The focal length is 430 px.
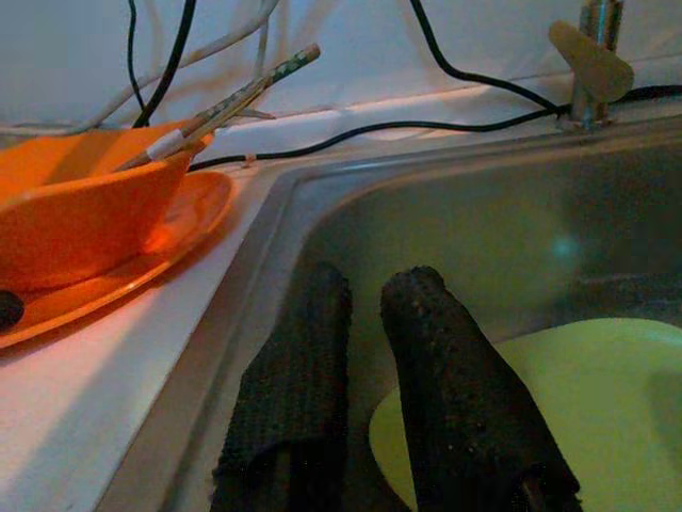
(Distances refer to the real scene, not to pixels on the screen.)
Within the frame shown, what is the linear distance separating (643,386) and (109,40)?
47.5cm

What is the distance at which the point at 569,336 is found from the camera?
333 millimetres

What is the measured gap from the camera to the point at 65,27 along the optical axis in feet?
1.174

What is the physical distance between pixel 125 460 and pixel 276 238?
14.9 cm

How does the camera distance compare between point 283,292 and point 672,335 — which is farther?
point 672,335

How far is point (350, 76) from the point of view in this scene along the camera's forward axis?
1.256 feet

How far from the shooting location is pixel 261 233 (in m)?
0.260

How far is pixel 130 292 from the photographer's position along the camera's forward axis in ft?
0.714

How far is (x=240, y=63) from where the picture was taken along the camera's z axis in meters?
0.369

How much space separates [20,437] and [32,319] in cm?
7.1

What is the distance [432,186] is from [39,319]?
9.97 inches

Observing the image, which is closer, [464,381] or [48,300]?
[464,381]

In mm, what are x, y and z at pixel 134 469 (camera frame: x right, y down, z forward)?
(-57, 61, 118)

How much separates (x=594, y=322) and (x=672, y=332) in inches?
2.06

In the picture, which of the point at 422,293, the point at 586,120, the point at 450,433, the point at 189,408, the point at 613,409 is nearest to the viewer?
the point at 450,433

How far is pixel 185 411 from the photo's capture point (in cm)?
13.7

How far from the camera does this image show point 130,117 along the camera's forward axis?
15.18 inches

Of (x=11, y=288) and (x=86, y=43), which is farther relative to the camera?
(x=86, y=43)

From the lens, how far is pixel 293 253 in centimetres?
23.8

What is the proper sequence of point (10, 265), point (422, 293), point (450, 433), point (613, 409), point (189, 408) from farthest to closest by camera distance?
point (613, 409) > point (10, 265) > point (189, 408) > point (422, 293) > point (450, 433)

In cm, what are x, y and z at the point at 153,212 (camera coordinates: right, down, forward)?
(-10.1, -2.0, 23.0)

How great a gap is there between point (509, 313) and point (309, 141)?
9.25 inches

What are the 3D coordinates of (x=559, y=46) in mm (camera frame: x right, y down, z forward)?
(150, -140, 293)
